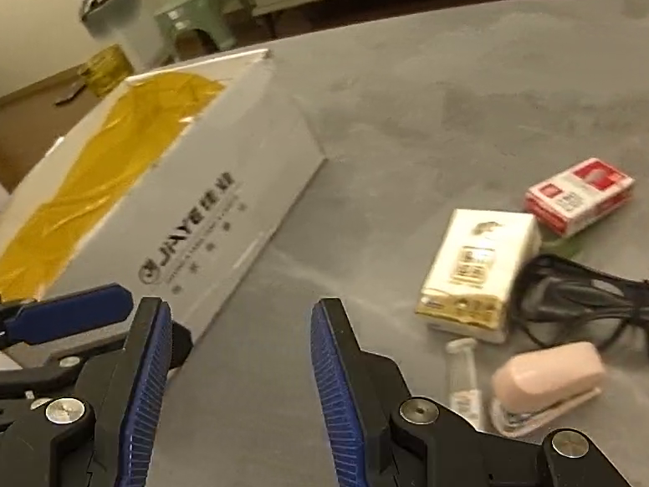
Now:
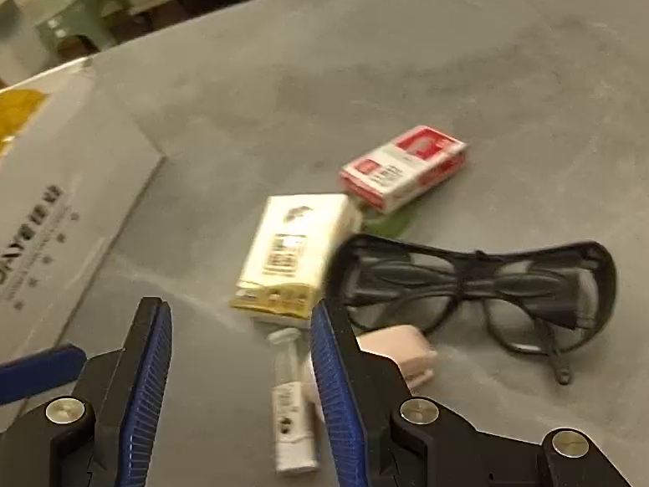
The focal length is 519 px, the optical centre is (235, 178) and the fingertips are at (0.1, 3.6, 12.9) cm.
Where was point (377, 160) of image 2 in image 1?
[558, 185]
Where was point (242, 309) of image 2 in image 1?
[424, 315]
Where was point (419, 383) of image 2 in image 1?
[586, 399]
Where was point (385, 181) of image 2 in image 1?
[568, 207]
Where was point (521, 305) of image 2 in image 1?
out of view
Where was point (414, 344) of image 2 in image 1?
[588, 362]
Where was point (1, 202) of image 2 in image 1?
[172, 182]
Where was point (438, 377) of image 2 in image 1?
[604, 395]
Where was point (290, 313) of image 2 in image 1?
[477, 323]
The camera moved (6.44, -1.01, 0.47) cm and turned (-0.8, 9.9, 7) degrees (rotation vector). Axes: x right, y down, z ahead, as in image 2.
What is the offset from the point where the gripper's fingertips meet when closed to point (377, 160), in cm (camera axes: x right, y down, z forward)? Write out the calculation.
In image 1: (558, 185)
Lens distortion: too large to triangulate
Depth: about 30.0 cm
Right of the camera: about 8.5 cm
Down from the camera: about -1.1 cm
From the fingertips = (right, down, depth) - fingertips = (8.5, -1.1, 30.0) - (0.1, 3.6, 12.9) = (8.4, -4.7, 17.1) cm
Would closing now pinch that exact spot? no
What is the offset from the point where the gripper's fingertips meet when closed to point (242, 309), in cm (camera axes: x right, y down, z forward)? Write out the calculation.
In image 1: (424, 315)
Lens distortion: too large to triangulate
Depth: about 28.3 cm
Right of the camera: about 0.4 cm
Down from the camera: about 7.3 cm
From the fingertips = (right, down, depth) - fingertips = (0.4, 7.3, 28.3) - (0.1, 3.6, 12.9) = (0.3, 3.7, 15.4) cm
Would closing now pinch that exact spot? no
